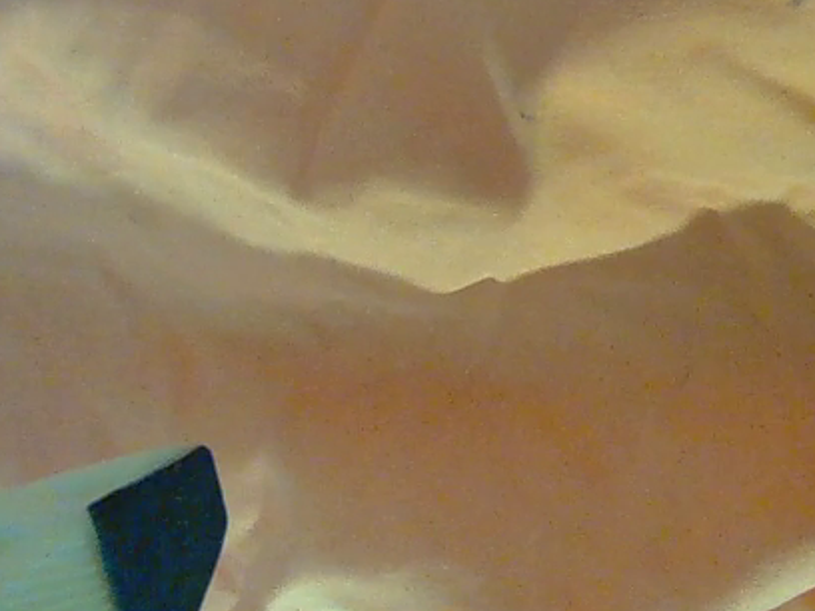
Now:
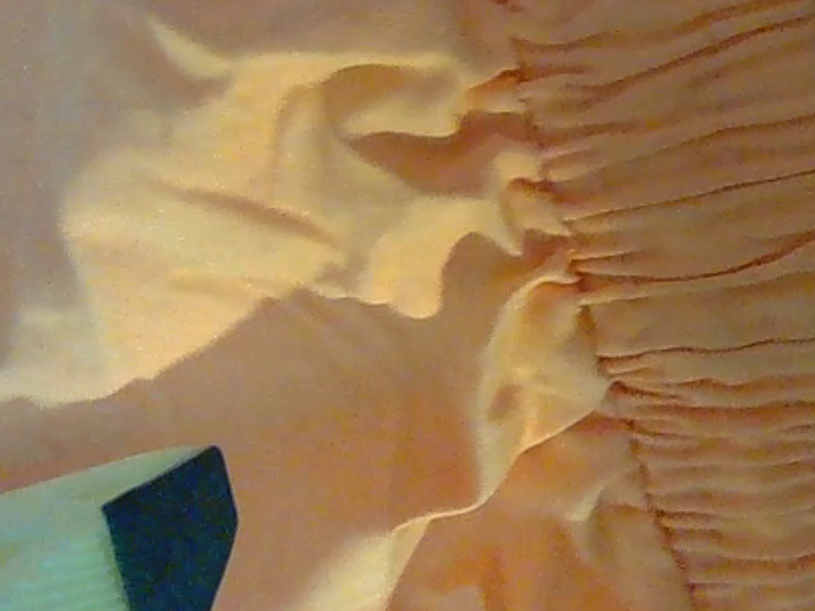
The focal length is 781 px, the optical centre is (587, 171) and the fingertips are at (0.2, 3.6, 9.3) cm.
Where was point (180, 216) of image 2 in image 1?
[729, 110]
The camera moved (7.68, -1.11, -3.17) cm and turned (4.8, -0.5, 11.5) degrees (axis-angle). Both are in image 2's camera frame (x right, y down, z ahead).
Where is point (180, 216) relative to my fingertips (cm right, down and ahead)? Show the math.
Same point in image 1: (729, 110)
Lens distortion: small
Without the rotation = (729, 110) rotated by (-4.8, 0.5, -11.5) degrees = (727, 147)
Shift in x = 727 - 180 = 547 px
Pixels from centre = 727 - 587 = 140 px
Depth = (focal length * move right - pixels from centre * move ahead) / shift = (781 * 7.68 - 140 * (-3.17)) / 547 = (5998.08 - (-443.8)) / 547 = 6441.88 / 547 = 11.8 cm
Right of the camera = (x - centre x) * depth / focal length = (180 - 587) * 11.8 / 781 = -6.1 cm
Down from the camera = (y - centre y) * depth / focal length = (216 - 171) * 11.8 / 781 = 0.7 cm
Offset = (right, down, depth) - fingertips = (-6.1, 0.7, 11.8) - (0.2, 3.6, 9.3) = (-6.3, -2.9, 2.5) cm
If I closed now, would that point be between the fingertips? no
